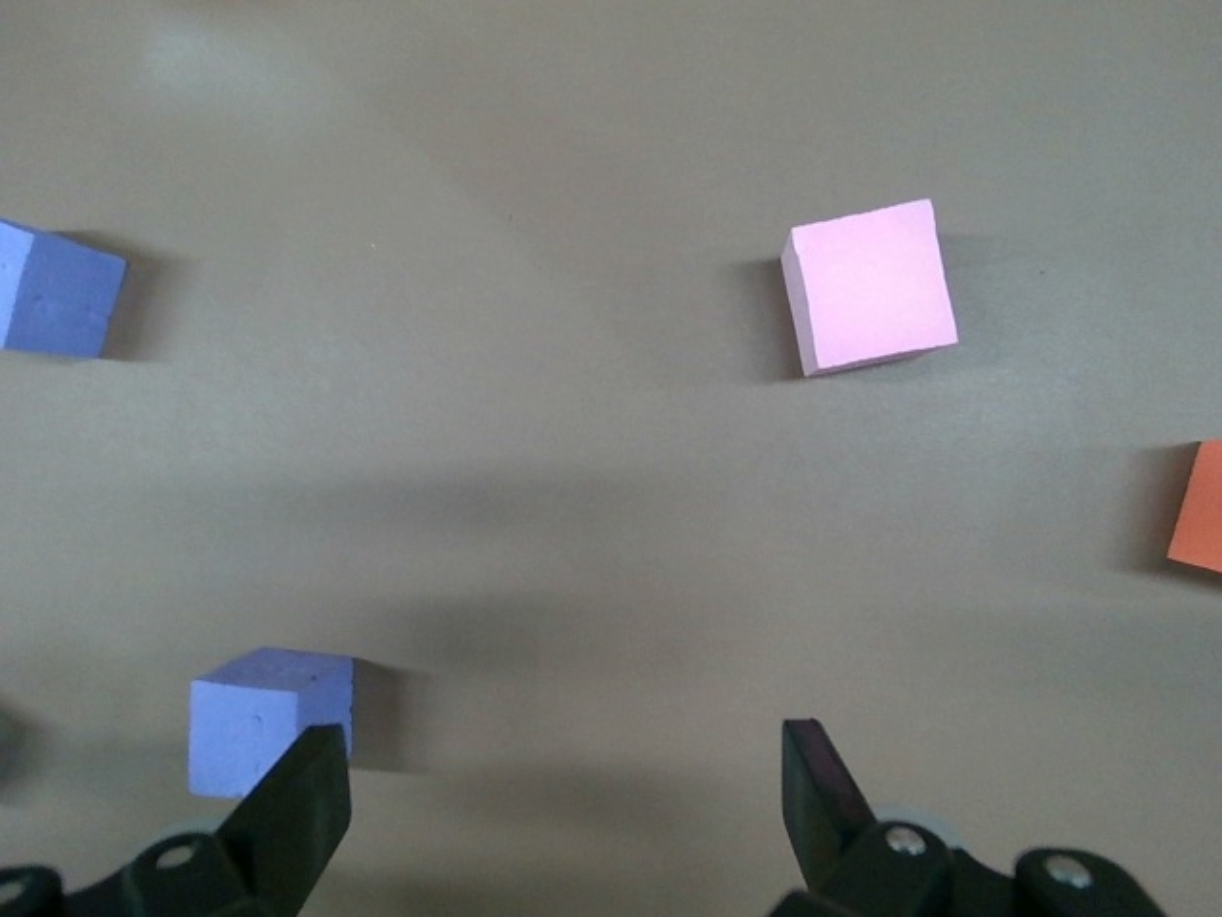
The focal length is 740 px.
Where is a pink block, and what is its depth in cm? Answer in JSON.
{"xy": [863, 276], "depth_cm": 31.6}
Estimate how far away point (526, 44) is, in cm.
39.4
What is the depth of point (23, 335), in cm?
39.0
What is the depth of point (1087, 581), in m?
0.362
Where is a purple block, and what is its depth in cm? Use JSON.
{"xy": [252, 705], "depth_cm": 36.4}
